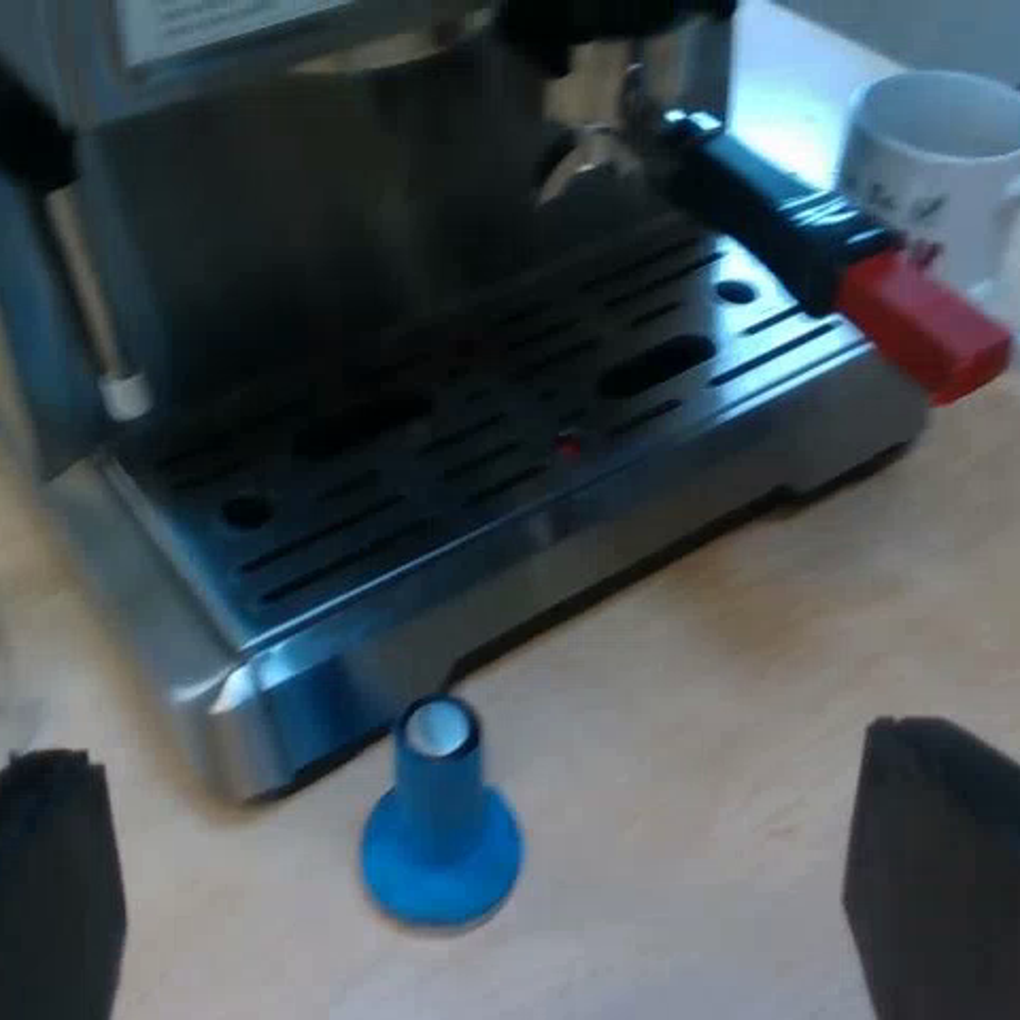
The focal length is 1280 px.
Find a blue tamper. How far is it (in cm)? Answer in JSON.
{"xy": [440, 829], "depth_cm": 36.7}
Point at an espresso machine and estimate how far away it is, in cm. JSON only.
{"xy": [389, 277], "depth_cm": 49.1}
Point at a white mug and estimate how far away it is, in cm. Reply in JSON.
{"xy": [953, 181], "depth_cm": 52.6}
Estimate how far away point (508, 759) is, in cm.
43.1
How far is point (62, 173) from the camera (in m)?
0.376
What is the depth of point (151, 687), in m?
0.403
